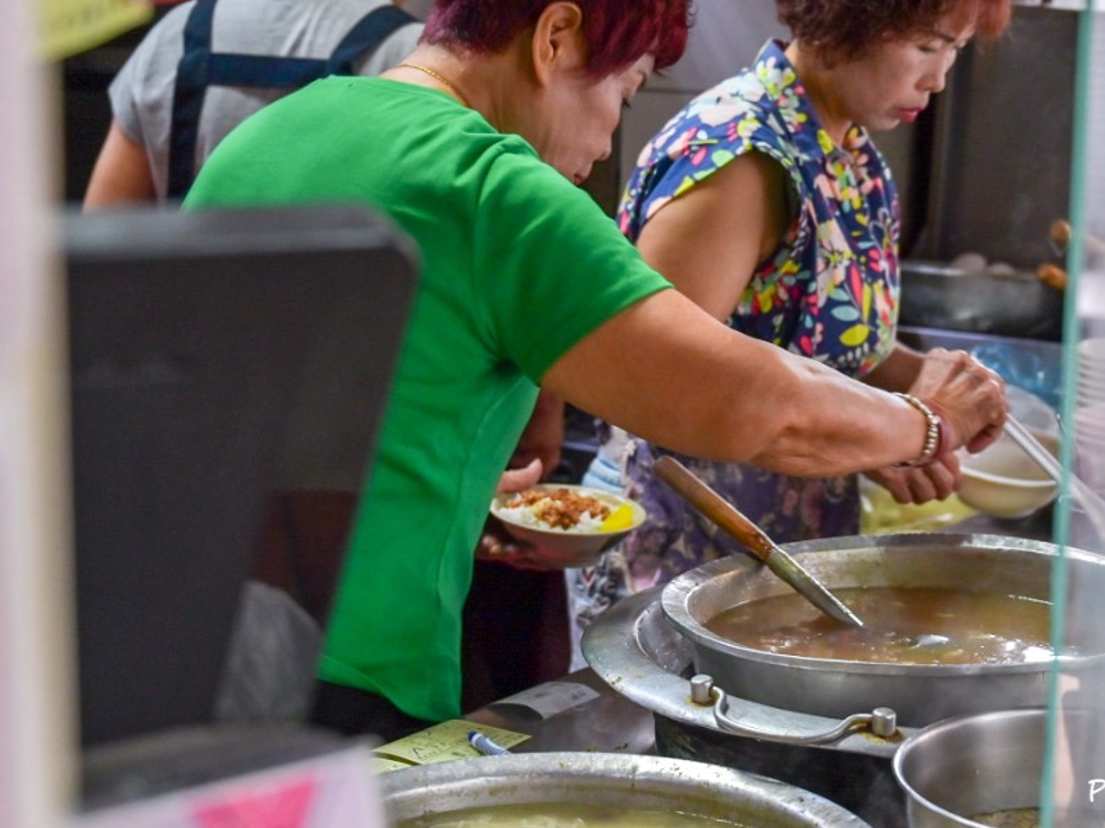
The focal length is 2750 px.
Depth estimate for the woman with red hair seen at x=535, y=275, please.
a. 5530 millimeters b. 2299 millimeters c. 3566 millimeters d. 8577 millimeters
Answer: b. 2299 millimeters
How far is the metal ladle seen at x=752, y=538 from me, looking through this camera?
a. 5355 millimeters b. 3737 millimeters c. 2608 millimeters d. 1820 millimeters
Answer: c. 2608 millimeters
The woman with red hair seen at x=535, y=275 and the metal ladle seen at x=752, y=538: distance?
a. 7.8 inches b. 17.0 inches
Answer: b. 17.0 inches
